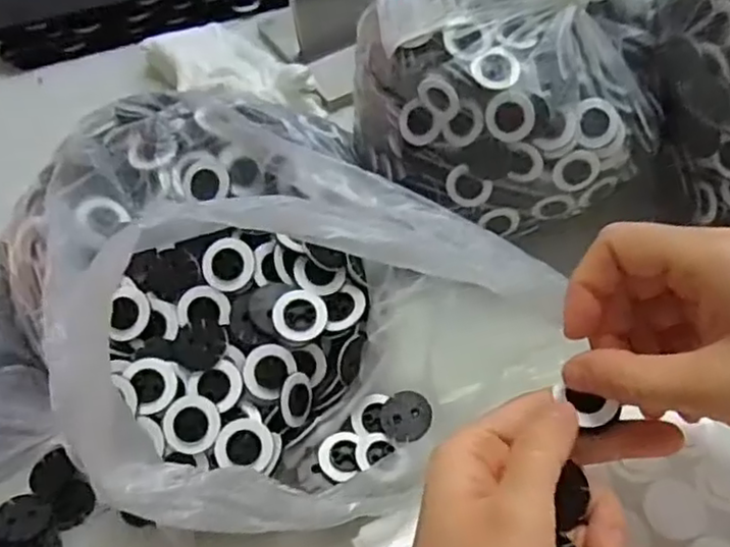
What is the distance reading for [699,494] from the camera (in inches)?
11.60

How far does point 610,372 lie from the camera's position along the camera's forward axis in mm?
249

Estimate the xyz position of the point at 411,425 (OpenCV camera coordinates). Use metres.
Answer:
(0.024, 0.078, 0.342)

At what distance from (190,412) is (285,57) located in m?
0.358

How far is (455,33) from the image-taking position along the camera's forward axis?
37.7 centimetres

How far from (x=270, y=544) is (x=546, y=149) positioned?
0.254 m

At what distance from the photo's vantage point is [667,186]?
0.418m

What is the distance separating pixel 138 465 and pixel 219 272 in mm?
121

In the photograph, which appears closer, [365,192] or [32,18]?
[365,192]

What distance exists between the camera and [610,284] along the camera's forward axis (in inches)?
10.18

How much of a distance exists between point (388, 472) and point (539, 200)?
191 mm

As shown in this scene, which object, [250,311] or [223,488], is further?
[250,311]

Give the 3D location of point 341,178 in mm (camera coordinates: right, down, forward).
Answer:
(-11, -46, 334)

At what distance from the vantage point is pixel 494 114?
0.371m

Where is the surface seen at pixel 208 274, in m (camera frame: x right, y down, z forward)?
(-0.078, 0.001, 0.347)

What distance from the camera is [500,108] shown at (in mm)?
369

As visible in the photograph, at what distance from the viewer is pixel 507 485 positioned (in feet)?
0.780

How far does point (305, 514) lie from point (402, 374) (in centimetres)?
10.1

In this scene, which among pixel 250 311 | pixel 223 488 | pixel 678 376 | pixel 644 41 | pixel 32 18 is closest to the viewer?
pixel 678 376

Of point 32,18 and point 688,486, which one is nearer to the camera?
point 688,486

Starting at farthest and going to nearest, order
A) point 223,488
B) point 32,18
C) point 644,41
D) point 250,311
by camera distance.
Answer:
point 32,18
point 644,41
point 250,311
point 223,488

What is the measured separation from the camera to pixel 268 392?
330mm

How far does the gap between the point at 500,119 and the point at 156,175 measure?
188 millimetres
